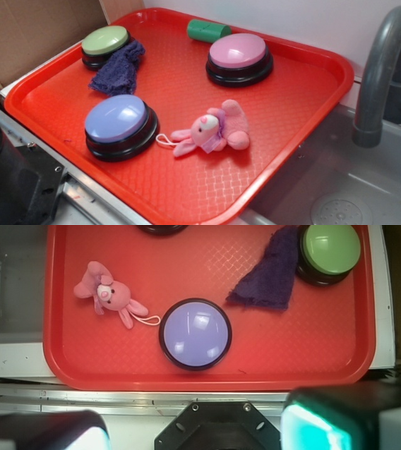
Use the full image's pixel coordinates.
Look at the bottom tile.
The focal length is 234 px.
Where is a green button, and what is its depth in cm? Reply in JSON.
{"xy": [328, 244], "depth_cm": 26.7}
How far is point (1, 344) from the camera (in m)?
0.284
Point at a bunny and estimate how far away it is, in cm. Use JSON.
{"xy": [108, 294], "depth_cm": 25.2}
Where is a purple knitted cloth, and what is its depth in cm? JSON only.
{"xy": [268, 278], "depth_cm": 27.4}
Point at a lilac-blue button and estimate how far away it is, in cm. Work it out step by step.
Location: (194, 332)
Edges: (159, 334), (231, 334)
Size in pixels = 231 − 159 = 72 px
Physical size ≈ 8.0 cm
Distance = focal length × physical size ÷ size in pixels = 234 × 8.0 ÷ 72 = 26.0 cm
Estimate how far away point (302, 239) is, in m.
0.270
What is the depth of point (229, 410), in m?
0.265
